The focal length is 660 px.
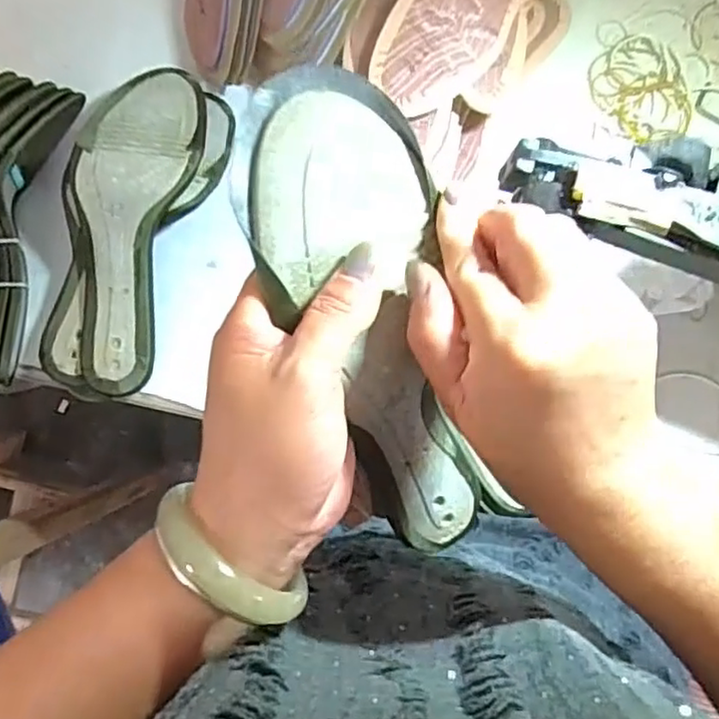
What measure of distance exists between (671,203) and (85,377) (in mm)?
434

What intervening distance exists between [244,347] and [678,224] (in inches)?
10.45

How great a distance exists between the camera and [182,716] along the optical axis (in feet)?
0.68

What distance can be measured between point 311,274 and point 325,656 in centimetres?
15.3

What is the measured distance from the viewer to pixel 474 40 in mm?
471

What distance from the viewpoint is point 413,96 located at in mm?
468

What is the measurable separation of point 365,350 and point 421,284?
0.04 m

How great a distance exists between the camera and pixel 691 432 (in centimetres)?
56.3

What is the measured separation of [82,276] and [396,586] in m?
0.35

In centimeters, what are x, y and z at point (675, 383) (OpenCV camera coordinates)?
(27.1, 2.1, 56.3)

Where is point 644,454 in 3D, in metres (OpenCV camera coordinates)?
(0.249, 0.083, 0.573)

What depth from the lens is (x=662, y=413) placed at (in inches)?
22.44

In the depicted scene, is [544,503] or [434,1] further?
[434,1]

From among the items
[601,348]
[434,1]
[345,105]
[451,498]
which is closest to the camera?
[601,348]

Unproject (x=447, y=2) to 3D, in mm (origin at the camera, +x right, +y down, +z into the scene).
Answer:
(63, -255, 469)

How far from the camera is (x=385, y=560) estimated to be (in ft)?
1.15

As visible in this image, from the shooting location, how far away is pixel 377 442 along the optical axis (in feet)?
1.03

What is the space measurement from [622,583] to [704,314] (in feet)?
1.21

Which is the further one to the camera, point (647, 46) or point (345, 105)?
point (647, 46)

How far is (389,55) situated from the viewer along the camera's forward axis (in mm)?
468

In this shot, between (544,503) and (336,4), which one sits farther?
(336,4)

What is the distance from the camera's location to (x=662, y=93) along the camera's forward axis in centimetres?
55.6

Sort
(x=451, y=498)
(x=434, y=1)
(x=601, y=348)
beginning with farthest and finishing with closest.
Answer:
(x=434, y=1) → (x=451, y=498) → (x=601, y=348)
